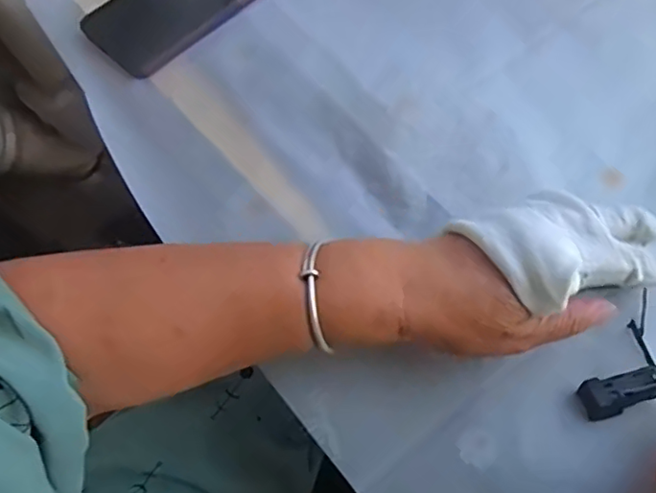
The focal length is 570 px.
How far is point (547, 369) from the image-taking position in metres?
0.313

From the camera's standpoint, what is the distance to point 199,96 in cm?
45.8

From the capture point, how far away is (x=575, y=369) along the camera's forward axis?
31.3cm

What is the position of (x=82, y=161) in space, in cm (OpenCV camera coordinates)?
(-28.0, -9.3, 74.2)

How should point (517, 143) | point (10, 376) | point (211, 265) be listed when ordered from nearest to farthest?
point (10, 376) → point (211, 265) → point (517, 143)

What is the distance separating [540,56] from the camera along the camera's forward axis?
1.439ft

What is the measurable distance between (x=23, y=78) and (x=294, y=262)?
537 mm

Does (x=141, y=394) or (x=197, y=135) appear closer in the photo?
(x=141, y=394)

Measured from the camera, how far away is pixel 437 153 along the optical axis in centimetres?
40.6

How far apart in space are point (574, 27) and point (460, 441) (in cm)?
33.6

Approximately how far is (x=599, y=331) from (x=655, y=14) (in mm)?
276

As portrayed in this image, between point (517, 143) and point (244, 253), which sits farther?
point (517, 143)

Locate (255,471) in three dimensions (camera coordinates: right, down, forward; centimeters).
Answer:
(-5.2, 16.7, 41.6)

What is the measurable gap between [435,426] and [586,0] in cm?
36.0

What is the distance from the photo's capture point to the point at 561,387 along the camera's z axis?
0.306 metres

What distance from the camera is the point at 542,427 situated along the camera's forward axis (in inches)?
11.54

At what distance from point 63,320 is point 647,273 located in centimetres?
28.7

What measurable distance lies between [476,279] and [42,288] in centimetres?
20.3

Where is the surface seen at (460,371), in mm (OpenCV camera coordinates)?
(77, 72, 315)

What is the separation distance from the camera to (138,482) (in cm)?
39.8

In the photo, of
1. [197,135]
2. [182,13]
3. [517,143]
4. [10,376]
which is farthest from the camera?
[182,13]

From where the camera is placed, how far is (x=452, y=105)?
42.2 cm

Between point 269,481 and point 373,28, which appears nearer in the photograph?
point 269,481
